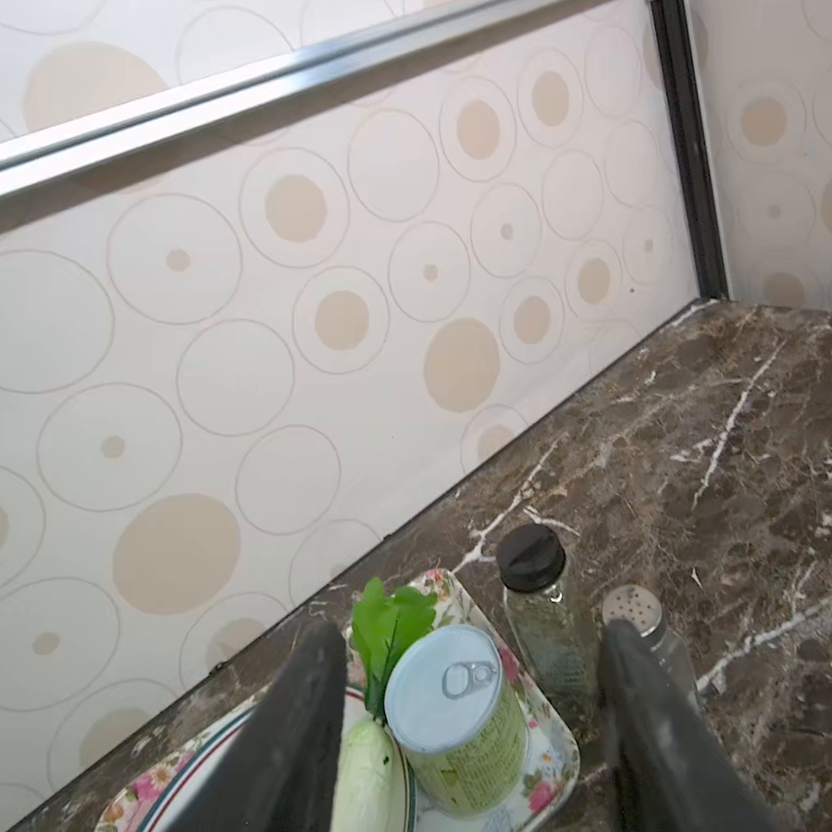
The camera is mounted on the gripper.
Looking at this photo's reflection in a mirror, which side of the picture is the floral tray seen at <548, 782> on, left or right?
left
Suppose two grippers wait at opposite side edges of the image. Which one, left or right, has the shorter reach to the floral tray seen at <548, 782>?
right
